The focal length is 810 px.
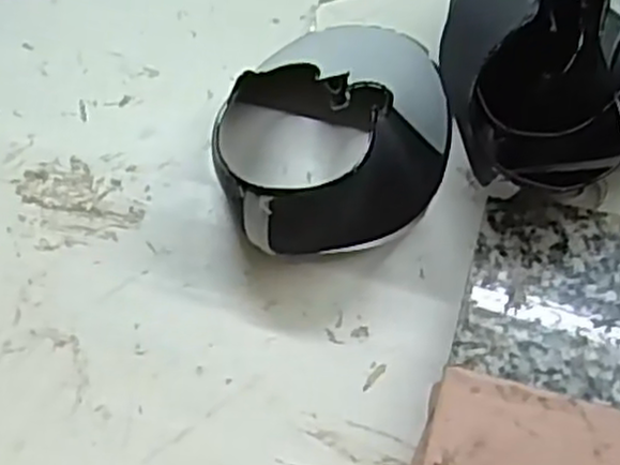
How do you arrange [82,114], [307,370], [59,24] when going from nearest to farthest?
[307,370] → [82,114] → [59,24]

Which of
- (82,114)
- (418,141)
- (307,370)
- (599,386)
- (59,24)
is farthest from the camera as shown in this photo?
(59,24)

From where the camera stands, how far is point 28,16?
25.67 inches

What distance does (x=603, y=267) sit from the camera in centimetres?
45.2

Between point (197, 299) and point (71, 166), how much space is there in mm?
147

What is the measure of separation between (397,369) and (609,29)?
22.6 cm

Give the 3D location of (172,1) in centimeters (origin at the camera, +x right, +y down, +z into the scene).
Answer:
(-11.2, -18.8, 65.7)

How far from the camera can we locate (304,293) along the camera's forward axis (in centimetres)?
48.0

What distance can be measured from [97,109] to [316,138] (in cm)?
16.2

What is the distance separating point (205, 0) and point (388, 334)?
34.2cm

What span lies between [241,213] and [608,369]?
0.213 meters

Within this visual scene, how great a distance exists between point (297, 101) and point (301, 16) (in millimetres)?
110

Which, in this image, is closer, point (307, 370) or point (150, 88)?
point (307, 370)

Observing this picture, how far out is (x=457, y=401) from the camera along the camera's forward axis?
0.407 m

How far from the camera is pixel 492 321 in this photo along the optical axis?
0.434 m

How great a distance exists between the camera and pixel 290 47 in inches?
23.82

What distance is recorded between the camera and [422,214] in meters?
0.511

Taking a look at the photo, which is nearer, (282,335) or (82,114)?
(282,335)

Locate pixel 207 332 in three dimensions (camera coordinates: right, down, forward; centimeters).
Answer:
(-6.0, 5.8, 46.7)

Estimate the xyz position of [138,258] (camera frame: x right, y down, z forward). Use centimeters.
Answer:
(-10.7, 1.6, 50.2)

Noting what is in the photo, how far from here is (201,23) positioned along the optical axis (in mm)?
637

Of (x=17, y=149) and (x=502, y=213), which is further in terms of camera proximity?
(x=17, y=149)

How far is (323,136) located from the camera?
0.557m
